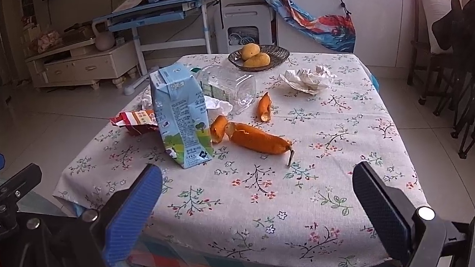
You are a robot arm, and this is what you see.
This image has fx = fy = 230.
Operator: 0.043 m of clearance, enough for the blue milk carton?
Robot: no
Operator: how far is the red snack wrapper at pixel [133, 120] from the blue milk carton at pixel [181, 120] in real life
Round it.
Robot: 0.09 m
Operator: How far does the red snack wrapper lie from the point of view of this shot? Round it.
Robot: 0.29 m
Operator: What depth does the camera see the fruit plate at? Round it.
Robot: 0.56 m
